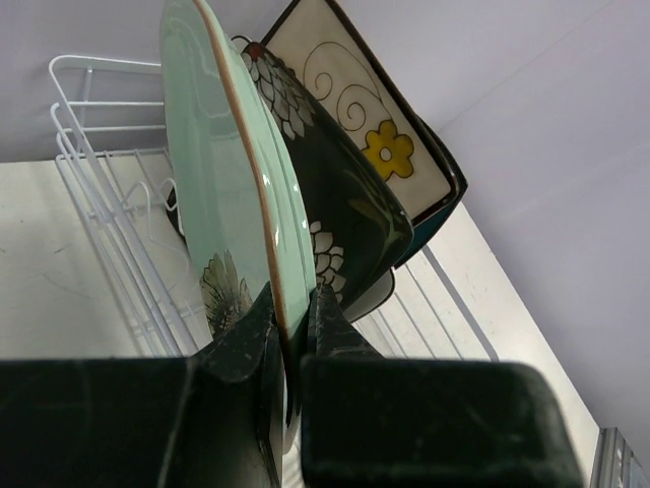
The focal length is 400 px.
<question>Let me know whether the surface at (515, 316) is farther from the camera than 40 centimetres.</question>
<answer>Yep.</answer>
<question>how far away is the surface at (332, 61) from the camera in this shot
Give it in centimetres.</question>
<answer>It's 32.5 centimetres away.</answer>
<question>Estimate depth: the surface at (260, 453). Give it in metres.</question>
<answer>Roughly 0.070 metres.</answer>
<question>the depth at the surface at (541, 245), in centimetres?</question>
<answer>84.1 centimetres.</answer>
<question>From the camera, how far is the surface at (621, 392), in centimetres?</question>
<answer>It's roughly 82.0 centimetres from the lens.</answer>
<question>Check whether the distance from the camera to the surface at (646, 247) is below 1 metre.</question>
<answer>Yep.</answer>
